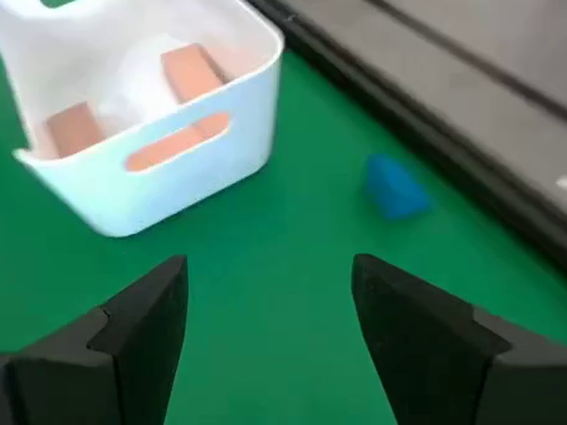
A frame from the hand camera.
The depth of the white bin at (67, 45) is 0.320 m.
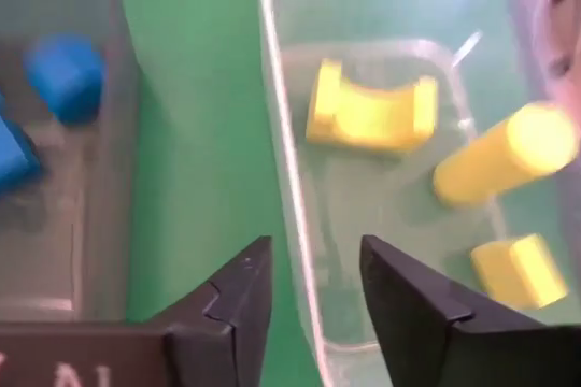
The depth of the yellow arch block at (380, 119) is 0.190 m.
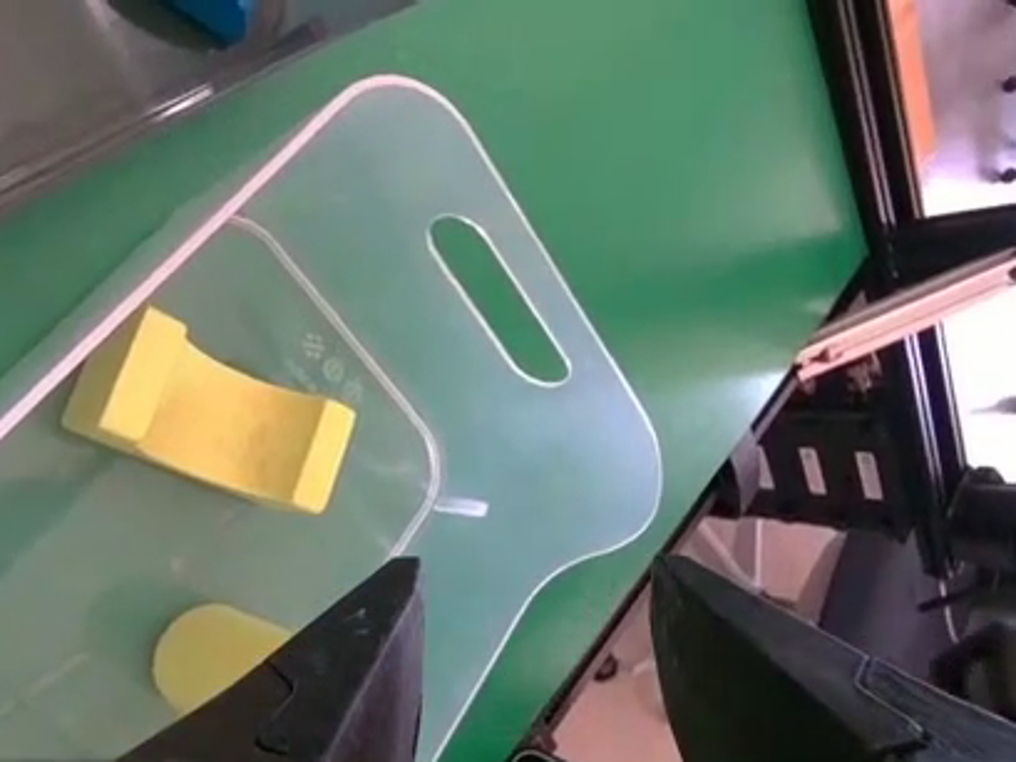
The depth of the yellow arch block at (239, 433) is 0.206 m.
